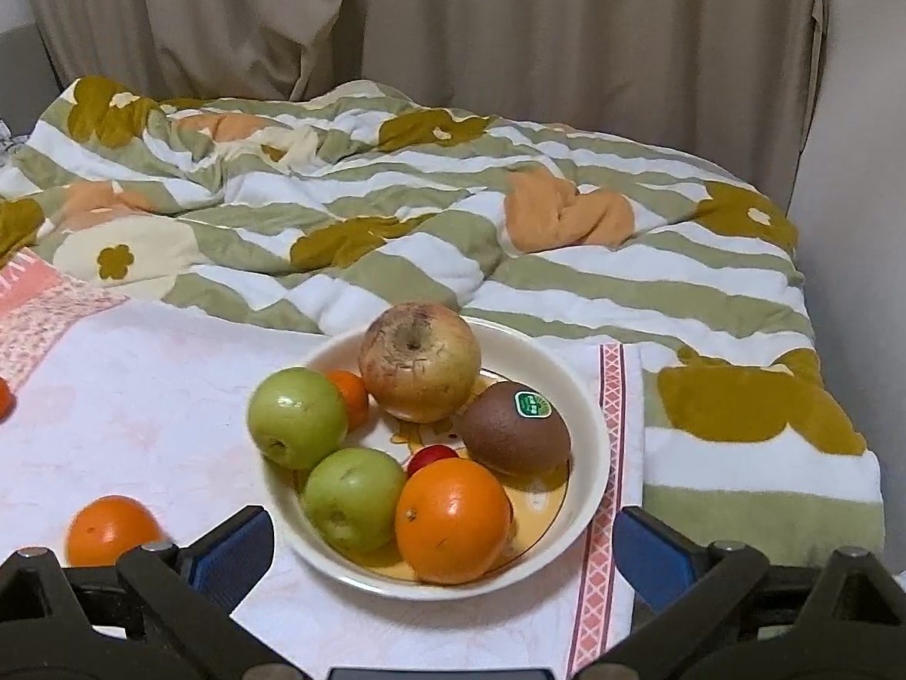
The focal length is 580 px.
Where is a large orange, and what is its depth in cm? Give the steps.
Pixel: (454, 513)
Opposite edges: (442, 583), (463, 458)
Size in pixels = sqrt((463 - 442)^2 + (583 - 458)^2) = 127 px
Actual size: about 5.9 cm
Depth = focal length * actual size / size in pixels = 580 * 5.9 / 127 = 26.9 cm
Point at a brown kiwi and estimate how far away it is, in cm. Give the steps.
Pixel: (509, 429)
Opposite edges: (477, 397), (550, 469)
Size in pixels = sqrt((550 - 477)^2 + (469 - 397)^2) = 103 px
Actual size: about 5.8 cm
Depth = focal length * actual size / size in pixels = 580 * 5.8 / 103 = 32.7 cm
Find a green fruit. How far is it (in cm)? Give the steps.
Pixel: (296, 409)
Opposite edges: (258, 447), (335, 387)
Size in pixels = sqrt((335 - 258)^2 + (447 - 387)^2) = 98 px
Actual size: about 5.3 cm
Depth = focal length * actual size / size in pixels = 580 * 5.3 / 98 = 31.4 cm
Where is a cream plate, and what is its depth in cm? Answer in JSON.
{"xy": [509, 353], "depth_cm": 38.2}
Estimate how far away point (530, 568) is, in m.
0.26
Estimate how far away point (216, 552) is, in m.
0.10
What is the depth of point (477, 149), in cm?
107.3
